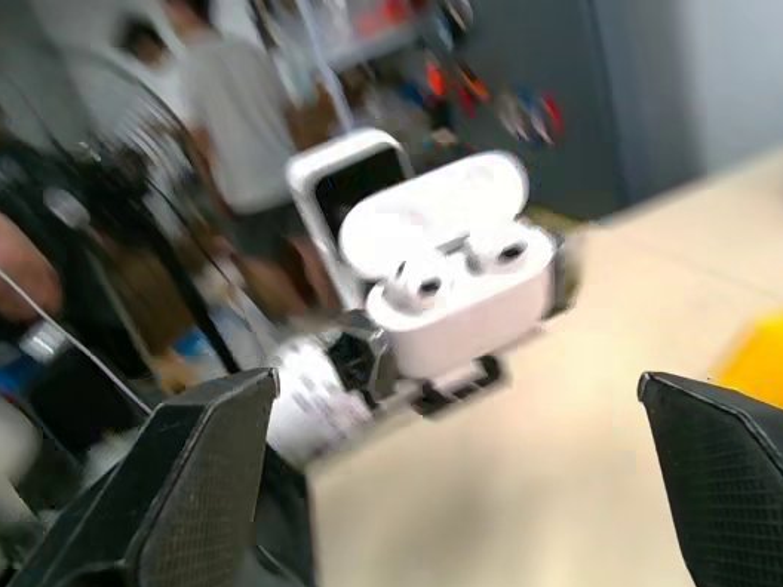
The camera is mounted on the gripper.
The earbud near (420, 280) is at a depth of 20.1 cm.
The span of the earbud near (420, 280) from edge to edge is 1.8 cm.
